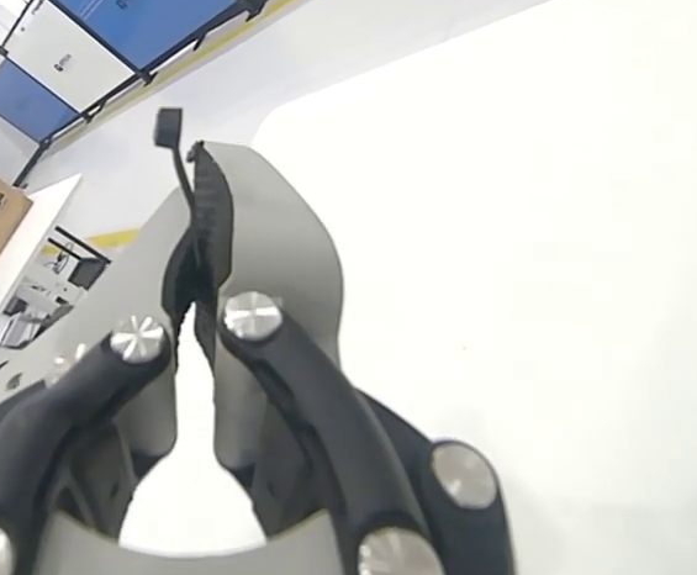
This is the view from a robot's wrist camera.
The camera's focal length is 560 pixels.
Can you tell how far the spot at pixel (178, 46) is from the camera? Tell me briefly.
I'd estimate 330.8 cm.
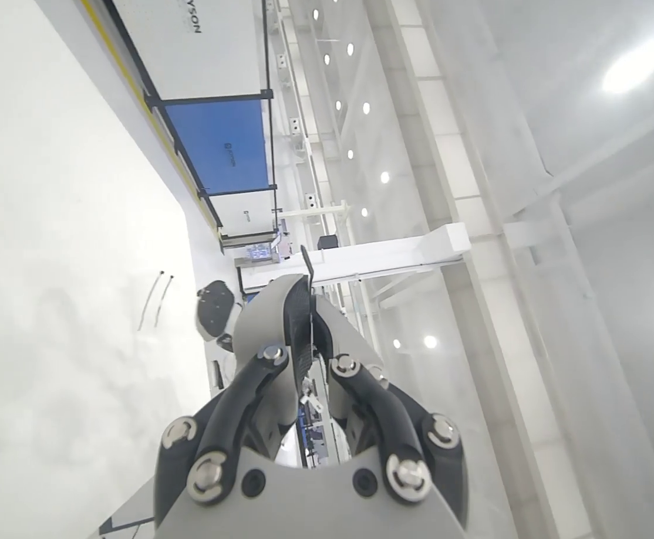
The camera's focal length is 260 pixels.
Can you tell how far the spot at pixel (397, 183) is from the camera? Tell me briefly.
I'd estimate 396.8 cm.
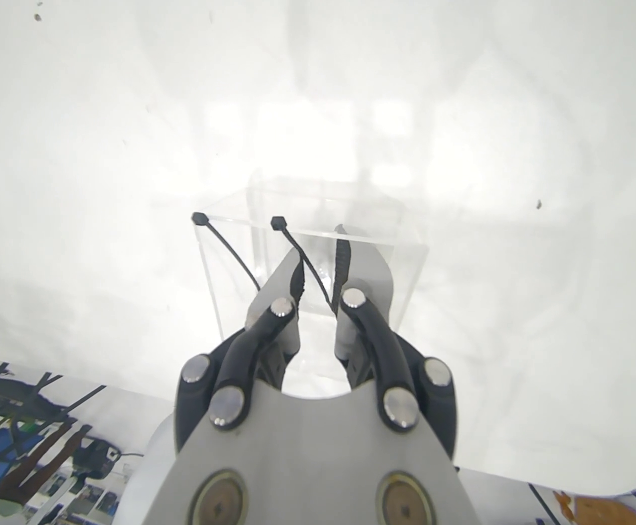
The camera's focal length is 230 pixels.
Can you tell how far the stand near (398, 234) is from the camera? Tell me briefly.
I'd estimate 12.0 cm.
